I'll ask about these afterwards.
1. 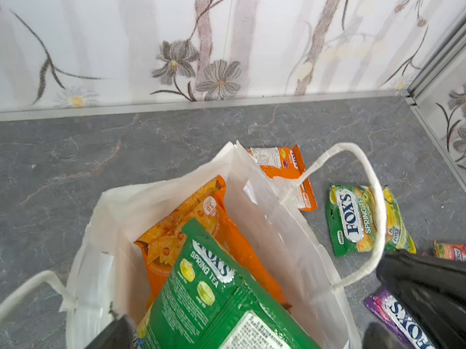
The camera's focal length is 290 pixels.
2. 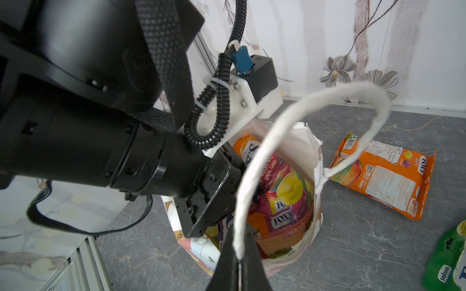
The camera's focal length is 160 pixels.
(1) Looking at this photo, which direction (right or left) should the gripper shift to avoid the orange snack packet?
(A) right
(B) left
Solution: (B) left
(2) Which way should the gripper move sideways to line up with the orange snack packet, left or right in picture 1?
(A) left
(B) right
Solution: (A) left
